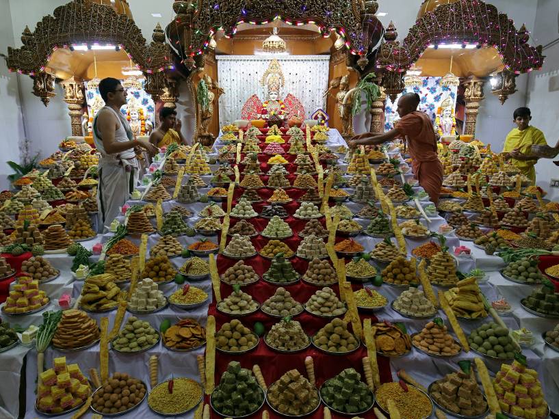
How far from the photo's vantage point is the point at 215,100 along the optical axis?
8.56m

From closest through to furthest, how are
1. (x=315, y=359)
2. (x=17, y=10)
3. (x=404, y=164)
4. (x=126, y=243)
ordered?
(x=315, y=359) → (x=126, y=243) → (x=404, y=164) → (x=17, y=10)

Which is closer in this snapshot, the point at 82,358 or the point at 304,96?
the point at 82,358

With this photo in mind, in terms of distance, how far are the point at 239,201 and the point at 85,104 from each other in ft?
25.8

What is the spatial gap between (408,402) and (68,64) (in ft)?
34.1

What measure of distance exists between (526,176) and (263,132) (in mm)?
4958

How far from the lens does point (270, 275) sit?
10.3 ft

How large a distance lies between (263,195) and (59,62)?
731 centimetres

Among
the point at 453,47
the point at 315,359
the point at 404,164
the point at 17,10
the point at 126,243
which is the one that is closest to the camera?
the point at 315,359

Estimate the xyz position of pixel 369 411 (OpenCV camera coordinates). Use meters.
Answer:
(0.55, 1.23, 2.17)

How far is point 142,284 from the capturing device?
2.93m

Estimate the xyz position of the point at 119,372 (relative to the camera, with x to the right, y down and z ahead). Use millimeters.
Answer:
(-1132, 1152, 2533)

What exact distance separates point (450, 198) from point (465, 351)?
3.40 metres

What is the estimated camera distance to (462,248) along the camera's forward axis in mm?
3574

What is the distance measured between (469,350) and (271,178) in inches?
121

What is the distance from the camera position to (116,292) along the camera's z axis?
9.96 ft

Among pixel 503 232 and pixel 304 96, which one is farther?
pixel 304 96

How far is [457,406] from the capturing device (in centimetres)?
217

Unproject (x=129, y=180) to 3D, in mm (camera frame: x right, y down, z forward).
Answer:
(-1919, -369, 4587)

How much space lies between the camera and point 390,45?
6498mm

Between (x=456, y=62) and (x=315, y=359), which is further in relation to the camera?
(x=456, y=62)

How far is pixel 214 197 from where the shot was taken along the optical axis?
177 inches

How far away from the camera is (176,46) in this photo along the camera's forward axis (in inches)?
293
